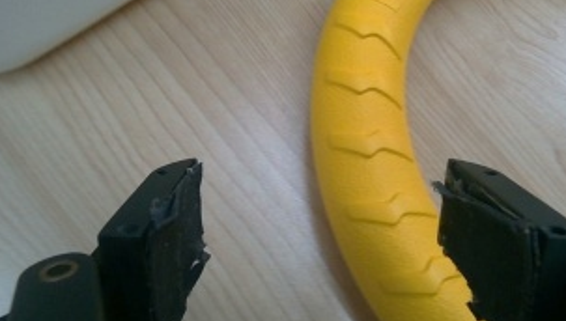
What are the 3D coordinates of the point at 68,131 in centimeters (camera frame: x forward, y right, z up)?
(18.9, -10.0, 1.3)

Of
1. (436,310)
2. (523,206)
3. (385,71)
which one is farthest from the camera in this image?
(385,71)

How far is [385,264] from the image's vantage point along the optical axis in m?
0.139

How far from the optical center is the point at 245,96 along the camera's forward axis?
19.8 cm

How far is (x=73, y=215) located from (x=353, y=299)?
126 mm

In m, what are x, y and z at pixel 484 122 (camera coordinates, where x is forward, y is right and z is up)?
(0.200, 0.100, 0.019)

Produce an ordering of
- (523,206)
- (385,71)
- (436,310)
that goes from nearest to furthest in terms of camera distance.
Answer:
1. (523,206)
2. (436,310)
3. (385,71)

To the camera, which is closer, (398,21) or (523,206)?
(523,206)

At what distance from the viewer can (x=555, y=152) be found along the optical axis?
0.196 metres

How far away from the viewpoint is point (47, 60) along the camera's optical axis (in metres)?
0.201

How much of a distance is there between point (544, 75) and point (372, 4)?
109 millimetres

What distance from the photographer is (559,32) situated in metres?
0.218

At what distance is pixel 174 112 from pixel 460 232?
14.4 centimetres

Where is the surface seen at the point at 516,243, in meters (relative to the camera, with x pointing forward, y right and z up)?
(0.070, 0.041, -0.015)

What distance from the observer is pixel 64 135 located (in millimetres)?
189

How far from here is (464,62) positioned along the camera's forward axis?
0.210m

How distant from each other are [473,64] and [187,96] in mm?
147

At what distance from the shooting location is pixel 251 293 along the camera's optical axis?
0.169m

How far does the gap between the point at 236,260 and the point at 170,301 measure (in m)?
0.096

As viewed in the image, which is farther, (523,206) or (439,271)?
(439,271)

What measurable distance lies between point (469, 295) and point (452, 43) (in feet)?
0.448

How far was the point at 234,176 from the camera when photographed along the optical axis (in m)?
0.185

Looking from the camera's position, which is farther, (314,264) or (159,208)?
(314,264)
